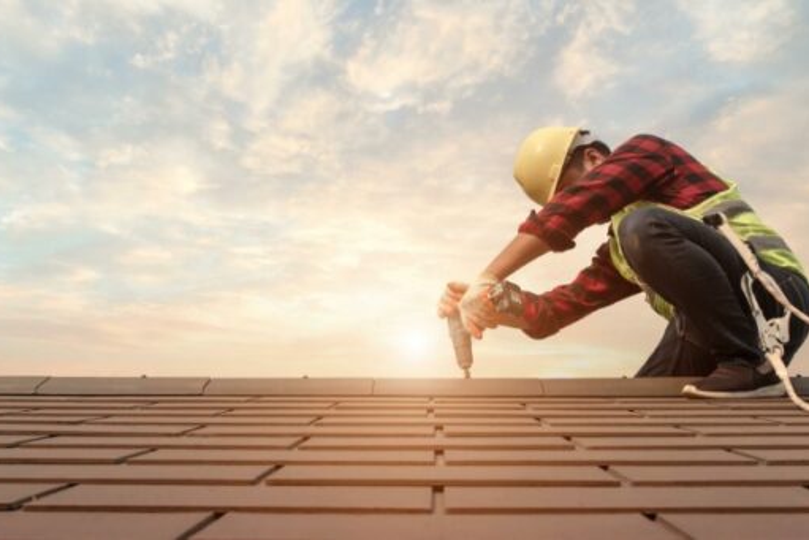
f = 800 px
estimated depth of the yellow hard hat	9 feet
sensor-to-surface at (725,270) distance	7 feet
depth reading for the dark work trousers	7 feet
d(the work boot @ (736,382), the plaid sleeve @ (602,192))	2 feet
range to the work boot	7 feet
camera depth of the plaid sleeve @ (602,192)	7 feet
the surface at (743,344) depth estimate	7 feet
